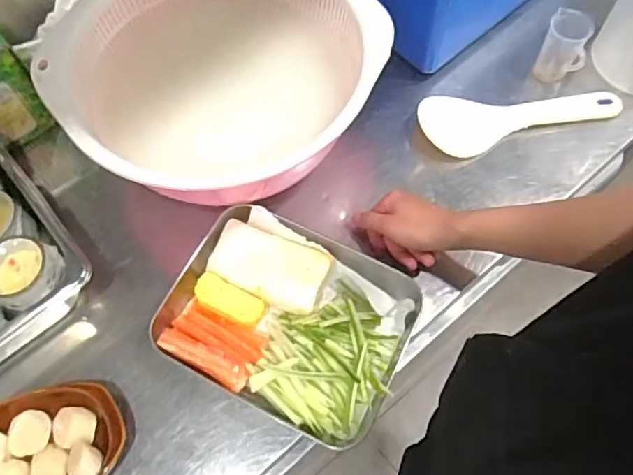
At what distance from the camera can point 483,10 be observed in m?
0.889

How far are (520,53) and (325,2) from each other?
0.301 meters

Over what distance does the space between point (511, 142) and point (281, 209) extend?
319 millimetres

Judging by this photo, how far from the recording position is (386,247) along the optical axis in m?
0.655

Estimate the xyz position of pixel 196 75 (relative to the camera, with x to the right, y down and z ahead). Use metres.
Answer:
(-0.150, -0.203, 0.695)

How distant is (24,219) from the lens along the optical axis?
0.654 metres

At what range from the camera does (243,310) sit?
61.0 cm

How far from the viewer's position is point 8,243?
1.917 ft

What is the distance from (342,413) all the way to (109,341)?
27.5 centimetres

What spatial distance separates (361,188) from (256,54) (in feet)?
0.712

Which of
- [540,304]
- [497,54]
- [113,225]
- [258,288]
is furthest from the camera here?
[540,304]

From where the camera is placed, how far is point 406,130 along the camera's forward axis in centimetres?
74.5

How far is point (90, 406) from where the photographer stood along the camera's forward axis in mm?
576

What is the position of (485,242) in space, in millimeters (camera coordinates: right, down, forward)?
(175, 5, 574)

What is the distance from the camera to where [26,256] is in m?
0.623

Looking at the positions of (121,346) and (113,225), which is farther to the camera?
(113,225)

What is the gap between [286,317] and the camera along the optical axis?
0.621 metres

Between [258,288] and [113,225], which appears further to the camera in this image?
[113,225]

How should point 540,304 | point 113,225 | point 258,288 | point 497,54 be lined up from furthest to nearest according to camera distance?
point 540,304
point 497,54
point 113,225
point 258,288

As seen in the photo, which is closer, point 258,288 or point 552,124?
point 258,288

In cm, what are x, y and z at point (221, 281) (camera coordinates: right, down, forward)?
(-10.6, 5.0, 62.0)

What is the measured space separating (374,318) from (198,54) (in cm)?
39.8

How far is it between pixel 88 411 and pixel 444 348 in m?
1.074
